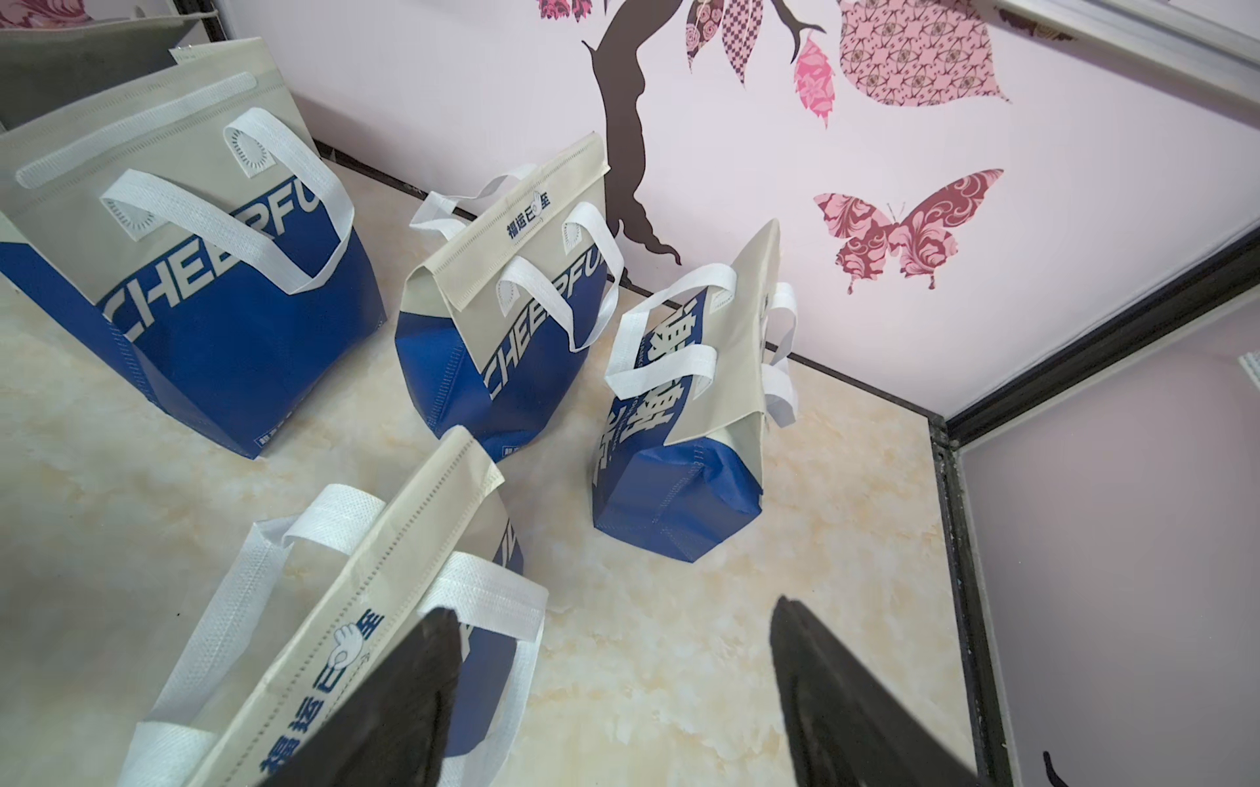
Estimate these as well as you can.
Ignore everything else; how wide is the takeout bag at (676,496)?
162 mm

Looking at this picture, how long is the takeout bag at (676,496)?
272 mm

